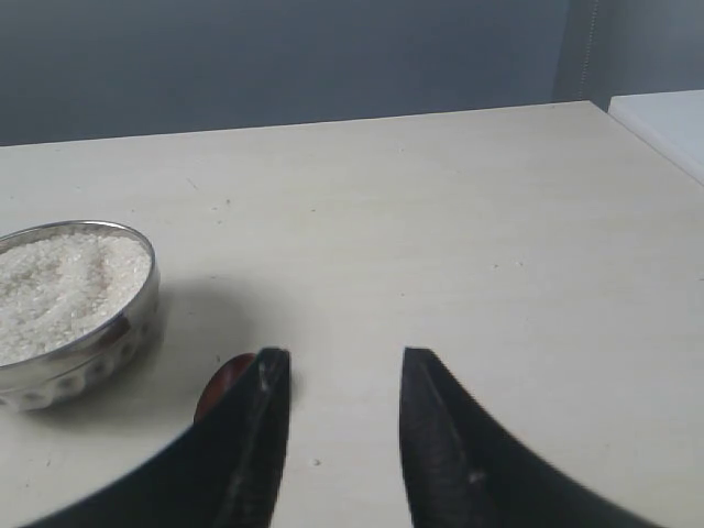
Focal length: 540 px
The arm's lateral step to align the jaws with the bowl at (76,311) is 15.8 centimeters to the left.
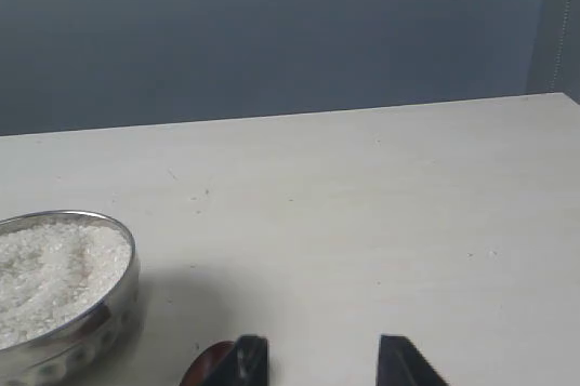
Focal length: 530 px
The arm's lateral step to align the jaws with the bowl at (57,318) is 15.1 centimeters to the left.
